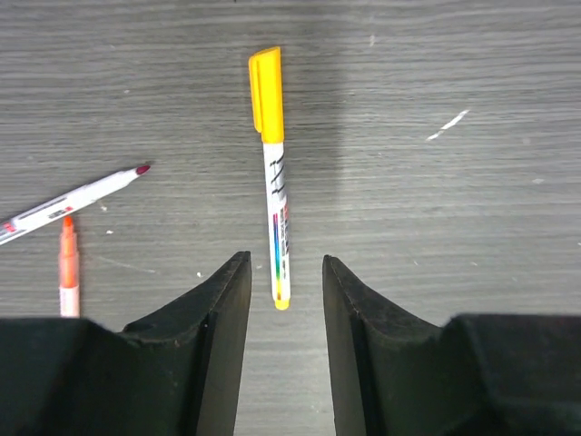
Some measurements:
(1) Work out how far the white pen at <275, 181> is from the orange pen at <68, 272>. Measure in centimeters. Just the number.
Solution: 13.3
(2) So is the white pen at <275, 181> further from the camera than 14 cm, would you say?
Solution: yes
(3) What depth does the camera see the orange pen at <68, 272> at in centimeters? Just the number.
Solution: 20.4
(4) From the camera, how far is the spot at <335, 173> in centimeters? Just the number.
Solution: 18.6
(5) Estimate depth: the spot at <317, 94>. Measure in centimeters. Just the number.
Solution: 16.9
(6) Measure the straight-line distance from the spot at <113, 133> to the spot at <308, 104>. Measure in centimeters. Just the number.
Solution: 9.8
